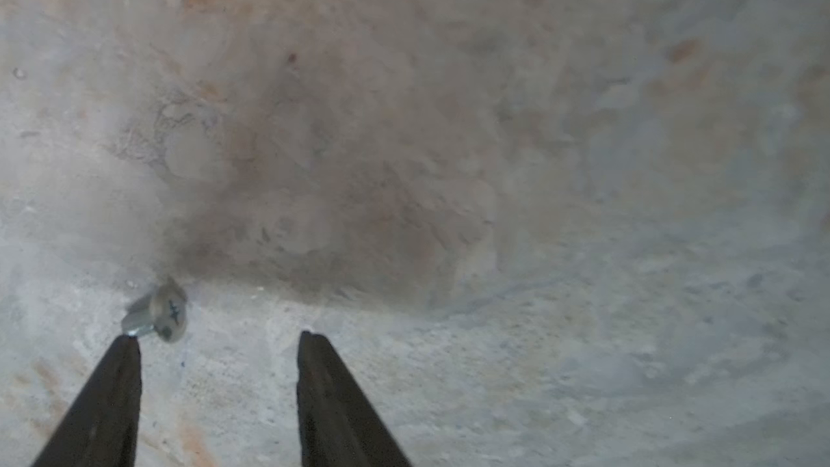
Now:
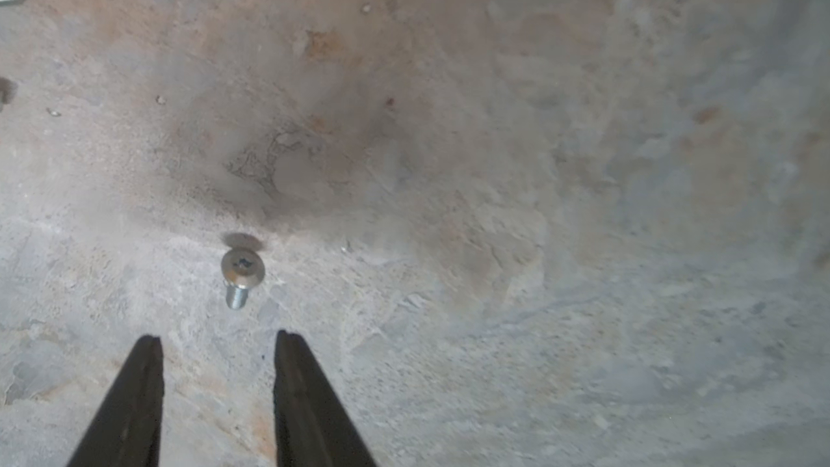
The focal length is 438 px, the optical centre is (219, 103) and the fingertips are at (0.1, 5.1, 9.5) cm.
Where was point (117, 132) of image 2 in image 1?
out of view
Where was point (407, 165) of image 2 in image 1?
[322, 134]
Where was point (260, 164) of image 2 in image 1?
[147, 144]
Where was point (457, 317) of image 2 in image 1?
[400, 309]
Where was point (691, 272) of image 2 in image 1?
[672, 243]
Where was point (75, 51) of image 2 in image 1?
out of view
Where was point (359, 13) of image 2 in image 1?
out of view
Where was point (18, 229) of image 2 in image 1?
out of view
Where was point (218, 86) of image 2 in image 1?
[83, 51]
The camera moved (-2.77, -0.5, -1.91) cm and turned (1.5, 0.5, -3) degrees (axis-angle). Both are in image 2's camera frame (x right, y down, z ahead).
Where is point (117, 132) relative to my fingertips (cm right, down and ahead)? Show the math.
Same point in image 1: out of view, so can't triangulate
Depth by eye ≈ 11.4 cm
Right of the camera = (x - centre x) * depth / focal length = (117 - 219) * 11.4 / 438 = -2.7 cm
Down from the camera = (y - centre y) * depth / focal length = (132 - 103) * 11.4 / 438 = 0.8 cm
From the fingertips = (right, down, depth) - fingertips = (-2.7, 0.8, 11.4) - (0.1, 5.1, 9.5) = (-2.8, -4.3, 1.9) cm
Would the fingertips close on that exact spot? no
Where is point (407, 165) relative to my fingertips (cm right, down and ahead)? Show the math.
Same point in image 1: (322, 134)
Lens distortion: small
Corrected for the turn = (322, 134) rotated by (-1.5, -0.5, 3) degrees = (316, 151)
Parallax in x = 316 - 407 = -91 px
Pixels from centre = 316 - 219 = 97 px
Depth = (focal length * move right - pixels from centre * move ahead) / parallax = (438 * (-2.77) - 97 * (-1.91)) / (-91) = (-1213.26 - (-185.27)) / (-91) = -1027.99 / (-91) = 11.3 cm
Right of the camera = (x - centre x) * depth / focal length = (407 - 219) * 11.3 / 438 = 4.9 cm
Down from the camera = (y - centre y) * depth / focal length = (165 - 103) * 11.3 / 438 = 1.6 cm
From the fingertips = (right, down, depth) - fingertips = (4.9, 1.6, 11.3) - (0.1, 5.1, 9.5) = (4.8, -3.5, 1.8) cm
Would the fingertips close on that exact spot? no
